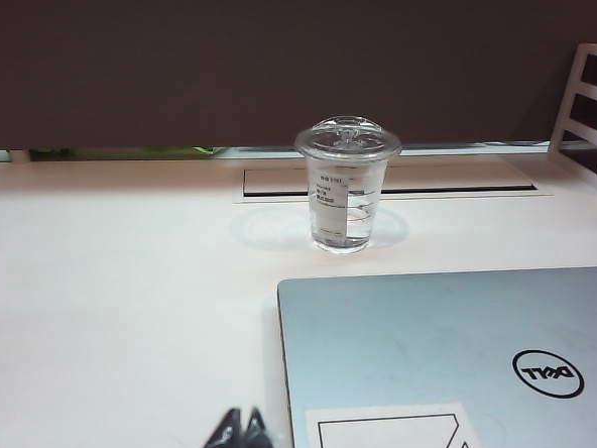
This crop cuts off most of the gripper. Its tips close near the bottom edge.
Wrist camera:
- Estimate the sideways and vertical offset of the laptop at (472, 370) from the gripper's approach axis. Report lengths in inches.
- Right 4.8 in, then down 5.0 in
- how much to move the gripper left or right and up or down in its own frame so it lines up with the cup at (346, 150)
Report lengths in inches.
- Right 2.2 in, then down 1.6 in
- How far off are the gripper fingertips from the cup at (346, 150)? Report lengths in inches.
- 12.8 in
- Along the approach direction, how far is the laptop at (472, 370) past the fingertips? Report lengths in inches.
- 5.8 in
